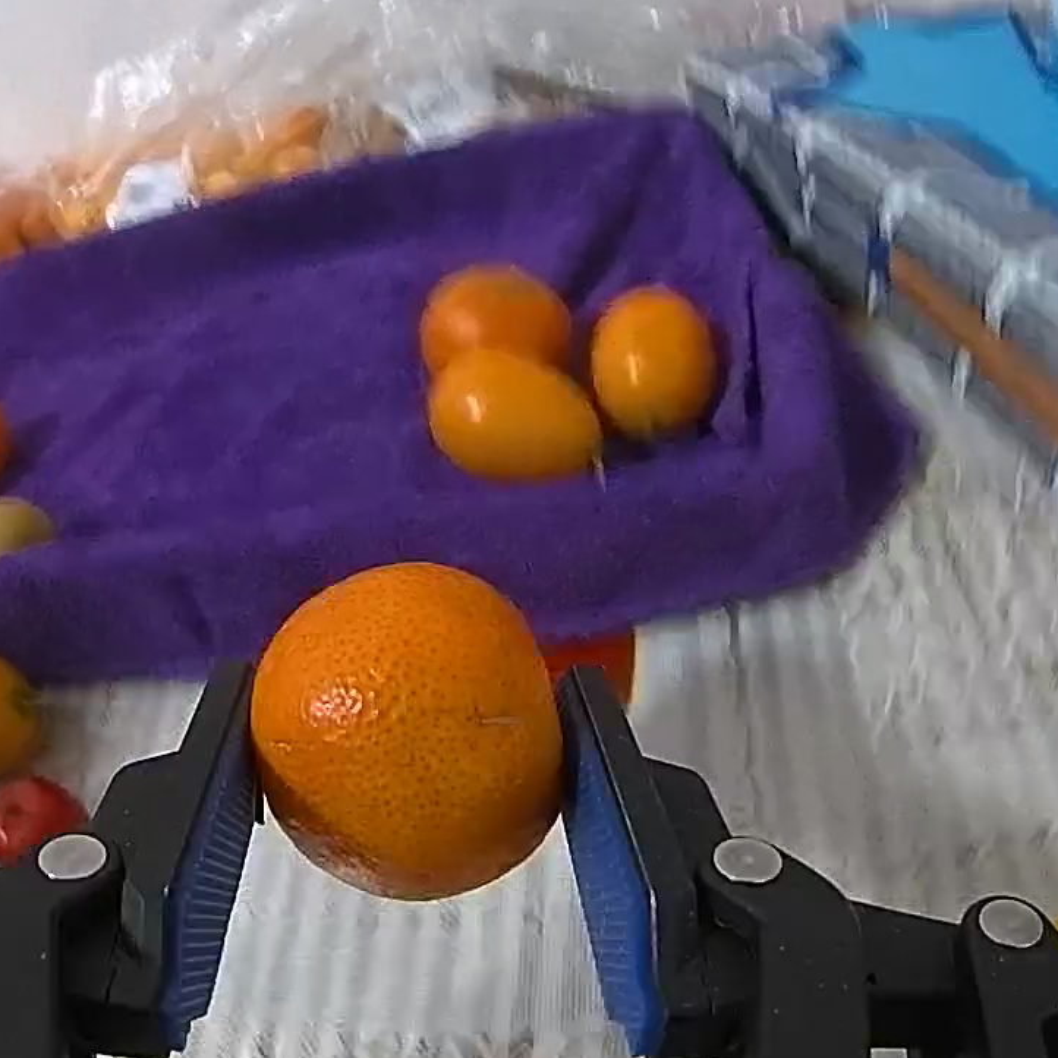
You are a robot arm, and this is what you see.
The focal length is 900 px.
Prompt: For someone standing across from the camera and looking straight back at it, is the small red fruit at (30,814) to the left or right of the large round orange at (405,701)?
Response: right

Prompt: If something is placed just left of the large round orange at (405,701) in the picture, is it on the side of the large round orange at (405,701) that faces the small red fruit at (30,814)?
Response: yes

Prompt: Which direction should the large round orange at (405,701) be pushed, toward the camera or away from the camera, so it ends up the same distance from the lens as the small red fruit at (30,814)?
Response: away from the camera

